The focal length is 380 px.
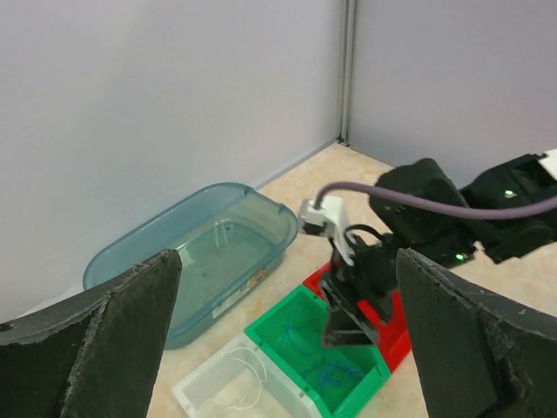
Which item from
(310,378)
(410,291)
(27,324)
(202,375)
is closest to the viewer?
(27,324)

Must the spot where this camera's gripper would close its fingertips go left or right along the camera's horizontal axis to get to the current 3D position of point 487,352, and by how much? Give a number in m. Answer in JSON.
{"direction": "right", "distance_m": 0.041}

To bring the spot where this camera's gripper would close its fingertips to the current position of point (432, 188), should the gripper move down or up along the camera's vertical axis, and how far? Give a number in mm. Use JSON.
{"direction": "up", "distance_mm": 37}

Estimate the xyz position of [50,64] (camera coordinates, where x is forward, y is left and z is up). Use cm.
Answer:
(53.2, 32.2, 20.3)

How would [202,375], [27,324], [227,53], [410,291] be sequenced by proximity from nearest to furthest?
1. [27,324]
2. [410,291]
3. [202,375]
4. [227,53]

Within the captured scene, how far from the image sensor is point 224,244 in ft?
2.61

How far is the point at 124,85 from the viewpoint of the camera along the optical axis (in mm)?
618

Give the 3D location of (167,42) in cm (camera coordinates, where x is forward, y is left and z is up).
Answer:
(63.7, 18.8, 28.2)

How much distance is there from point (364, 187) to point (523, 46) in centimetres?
59.8

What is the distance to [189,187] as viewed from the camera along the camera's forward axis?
0.81m

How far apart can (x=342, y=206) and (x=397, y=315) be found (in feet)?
1.05

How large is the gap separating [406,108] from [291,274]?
534 mm

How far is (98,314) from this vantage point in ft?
0.28

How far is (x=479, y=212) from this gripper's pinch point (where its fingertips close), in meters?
0.23

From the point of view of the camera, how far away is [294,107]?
94.3cm

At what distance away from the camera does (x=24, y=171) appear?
56.8 centimetres

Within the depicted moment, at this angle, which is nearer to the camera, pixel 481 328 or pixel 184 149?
pixel 481 328

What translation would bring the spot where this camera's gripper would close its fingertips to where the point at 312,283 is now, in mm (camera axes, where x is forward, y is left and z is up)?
(456, -52, -101)

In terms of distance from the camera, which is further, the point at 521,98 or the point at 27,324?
the point at 521,98

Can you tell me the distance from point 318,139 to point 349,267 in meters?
0.74

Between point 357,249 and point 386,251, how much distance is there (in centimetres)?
3.3

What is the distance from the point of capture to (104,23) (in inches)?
21.94

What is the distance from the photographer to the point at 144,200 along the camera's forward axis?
74.6 cm

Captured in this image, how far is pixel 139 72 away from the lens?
62.7 centimetres

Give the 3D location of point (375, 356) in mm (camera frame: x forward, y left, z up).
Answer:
(519, -135, -205)

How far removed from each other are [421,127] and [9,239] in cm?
89.4

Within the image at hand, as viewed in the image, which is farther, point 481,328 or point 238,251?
point 238,251
